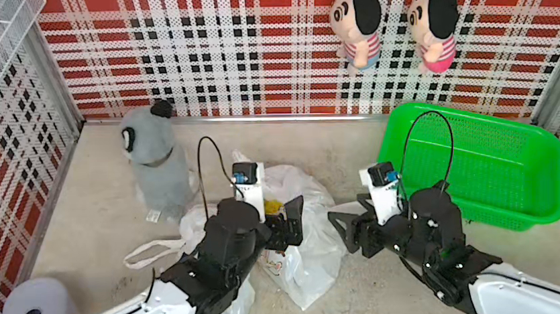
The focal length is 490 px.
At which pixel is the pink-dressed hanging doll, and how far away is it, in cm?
(433, 16), 94.0 cm
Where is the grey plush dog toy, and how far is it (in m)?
(161, 176), 1.007 m
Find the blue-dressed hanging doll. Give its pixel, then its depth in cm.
(356, 8), 92.8 cm
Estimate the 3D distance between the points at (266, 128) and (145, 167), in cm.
35.4
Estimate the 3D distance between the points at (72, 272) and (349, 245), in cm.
56.5
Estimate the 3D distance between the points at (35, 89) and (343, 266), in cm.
78.9
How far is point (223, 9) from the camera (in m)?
1.050
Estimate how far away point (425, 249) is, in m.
0.665
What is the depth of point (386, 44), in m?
1.128
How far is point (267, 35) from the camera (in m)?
1.105
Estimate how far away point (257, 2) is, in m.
1.033
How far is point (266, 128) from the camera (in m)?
1.258
